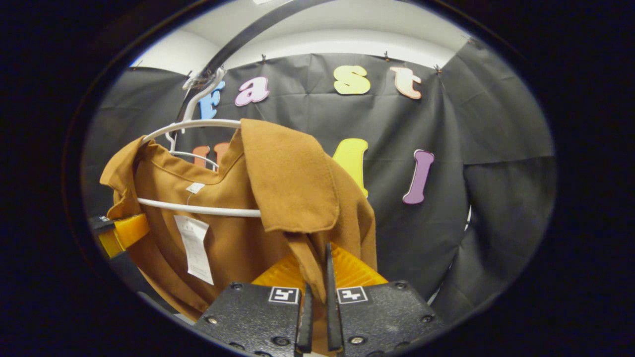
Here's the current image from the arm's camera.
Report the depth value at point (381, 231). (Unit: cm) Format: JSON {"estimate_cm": 66.8}
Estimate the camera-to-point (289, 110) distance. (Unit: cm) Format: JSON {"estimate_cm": 68.3}
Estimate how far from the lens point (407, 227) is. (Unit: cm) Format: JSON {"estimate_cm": 65.6}
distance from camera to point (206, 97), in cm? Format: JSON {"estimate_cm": 68.6}
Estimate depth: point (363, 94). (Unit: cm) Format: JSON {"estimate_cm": 67.3}
